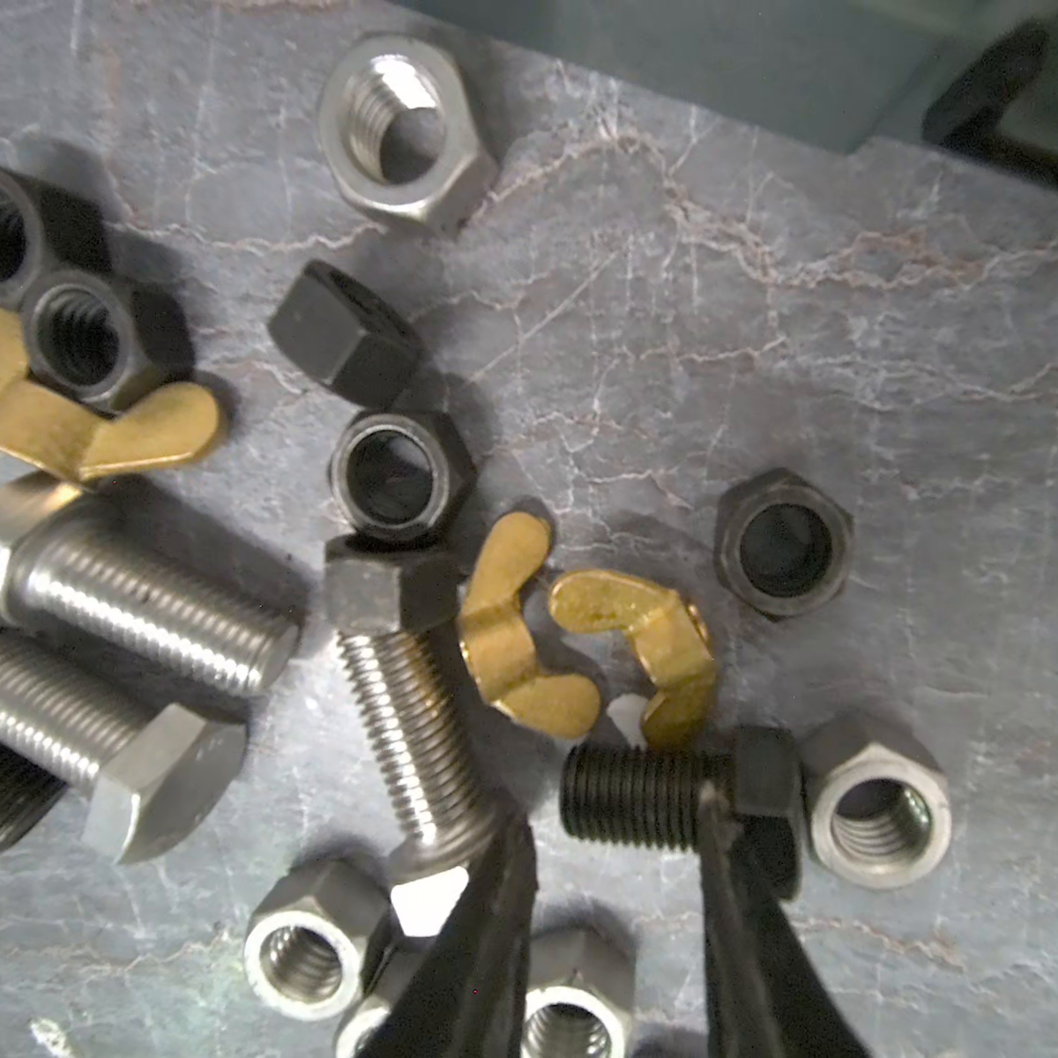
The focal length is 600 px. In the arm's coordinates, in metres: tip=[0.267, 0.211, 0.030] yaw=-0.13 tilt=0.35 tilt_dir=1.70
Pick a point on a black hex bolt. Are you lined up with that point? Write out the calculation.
Black hex bolt: at (629, 795)
Going straight down, the gripper lands at: (634, 823)
Offset right in the image ≈ -0.001 m
Offset up in the image ≈ 0.005 m
Image right, in the arm's axes = (cos(yaw), sin(yaw)) = (cos(-0.13), sin(-0.13)) = (0.992, -0.130)
Image up, in the arm's axes = (-sin(yaw), cos(yaw)) = (0.130, 0.992)
Move = offset right × image right + offset up × image up = -0.001 × (0.992, -0.130) + 0.005 × (0.130, 0.992) = (0.000, 0.005) m
Target = tip + move = (0.267, 0.211) + (0.000, 0.005) = (0.267, 0.216) m
Length of the move = √(0.000² + 0.005²) = 0.005 m
Lined up (within 0.02 m)? 0.005 < 0.02, so yes
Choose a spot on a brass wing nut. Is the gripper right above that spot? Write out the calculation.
Brass wing nut: at (83, 446)
Going straight down, the gripper lands at: (634, 823)
Offset right in the image ≈ -0.095 m
Offset up in the image ≈ 0.060 m
Image right, in the arm's axes = (cos(yaw), sin(yaw)) = (cos(-0.13), sin(-0.13)) = (0.992, -0.130)
Image up, in the arm's axes = (-sin(yaw), cos(yaw)) = (0.130, 0.992)
Move = offset right × image right + offset up × image up = -0.095 × (0.992, -0.130) + 0.060 × (0.130, 0.992) = (-0.086, 0.072) m
Target = tip + move = (0.267, 0.211) + (-0.086, 0.072) = (0.181, 0.283) m
Length of the move = √((-0.086)² + 0.072²) = 0.112 m
Lined up (within 0.02 m)? 0.112 ≥ 0.02, so no
